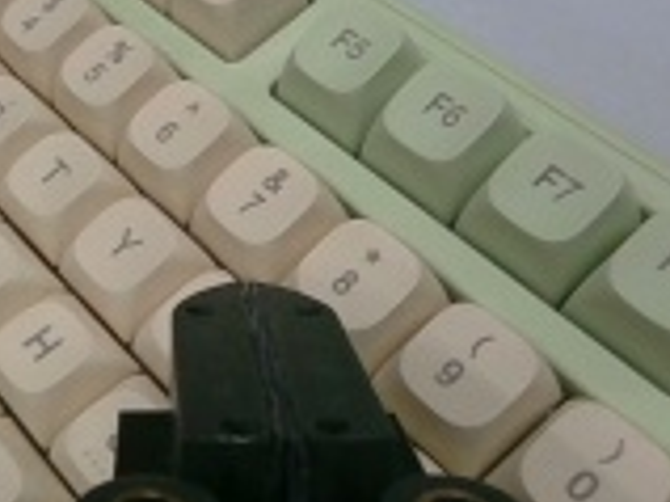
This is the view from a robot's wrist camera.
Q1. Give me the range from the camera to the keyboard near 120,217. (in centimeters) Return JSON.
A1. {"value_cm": 13.6}

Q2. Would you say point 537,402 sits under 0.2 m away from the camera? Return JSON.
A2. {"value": true}

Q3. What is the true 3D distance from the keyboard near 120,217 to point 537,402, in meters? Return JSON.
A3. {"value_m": 0.064}

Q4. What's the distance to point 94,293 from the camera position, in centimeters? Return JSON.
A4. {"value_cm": 13.2}

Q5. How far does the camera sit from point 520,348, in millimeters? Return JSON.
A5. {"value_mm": 120}

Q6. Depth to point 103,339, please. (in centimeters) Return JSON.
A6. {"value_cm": 12.9}

